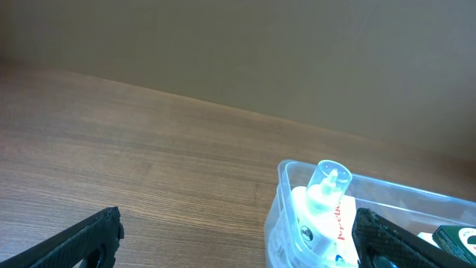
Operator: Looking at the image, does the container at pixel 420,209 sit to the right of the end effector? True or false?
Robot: True.
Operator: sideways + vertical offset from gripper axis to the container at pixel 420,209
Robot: Right: 23.4 cm and down: 15.0 cm.
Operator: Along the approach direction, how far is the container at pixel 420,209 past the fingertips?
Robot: About 16.3 cm.
